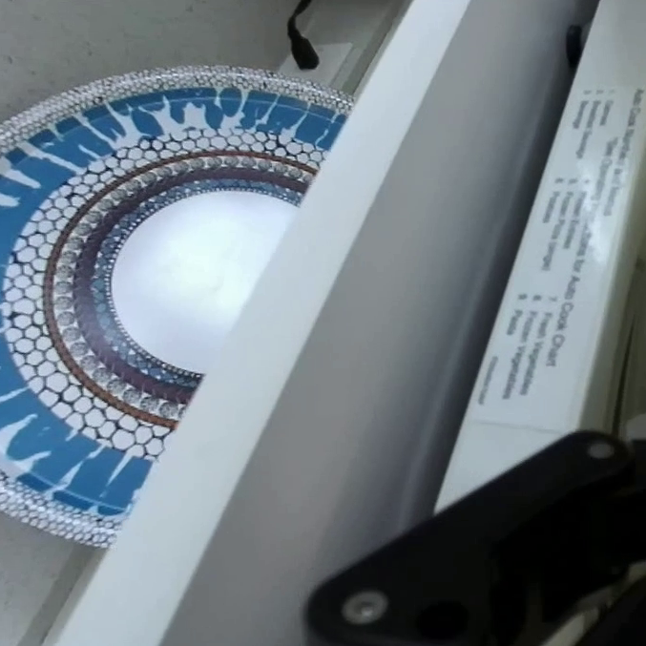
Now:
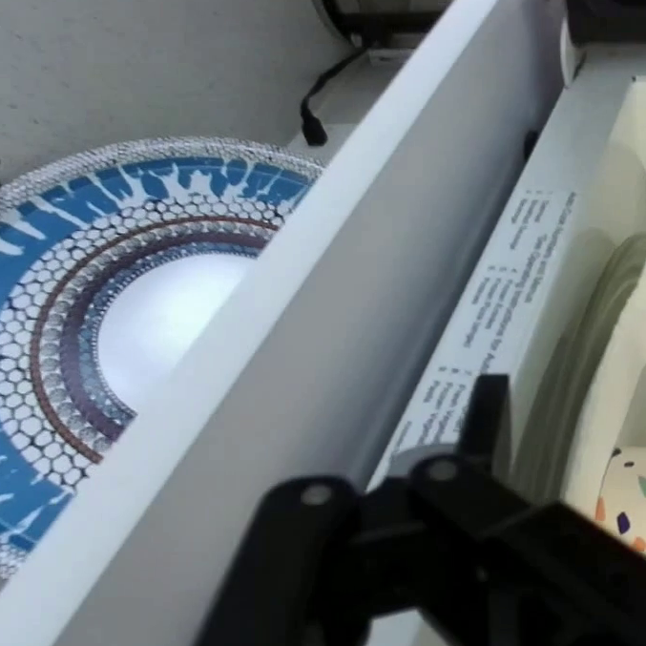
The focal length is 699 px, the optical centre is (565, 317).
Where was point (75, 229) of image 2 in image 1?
[71, 175]
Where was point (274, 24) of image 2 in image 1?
out of view
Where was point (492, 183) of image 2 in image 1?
[540, 85]
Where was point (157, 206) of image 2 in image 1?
[153, 144]
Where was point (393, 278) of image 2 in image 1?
[456, 197]
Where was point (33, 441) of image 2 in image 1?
[62, 397]
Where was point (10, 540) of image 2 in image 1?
[55, 497]
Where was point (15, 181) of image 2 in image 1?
[0, 127]
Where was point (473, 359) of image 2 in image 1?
[556, 283]
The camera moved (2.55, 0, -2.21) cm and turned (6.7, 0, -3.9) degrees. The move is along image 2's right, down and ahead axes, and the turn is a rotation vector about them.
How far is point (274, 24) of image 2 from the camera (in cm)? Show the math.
Same point in image 1: out of view, so can't triangulate
Depth ≈ 85.3 cm
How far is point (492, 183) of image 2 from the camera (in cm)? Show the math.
Same point in image 1: (540, 85)
Lens distortion: small
Corrected for the turn = (540, 85) rotated by (-6.7, 0, 3.9) degrees = (553, 172)
Shift in x = 553 − 492 = 61 px
Pixels from centre = 553 − 565 = -12 px
Depth = (focal length × move right − pixels from centre × move ahead) ÷ shift = (699 × 2.55 − (-12) × (-2.21)) ÷ 61 = (1782.45 − 26.52) ÷ 61 = 1755.93 ÷ 61 = 28.8 cm
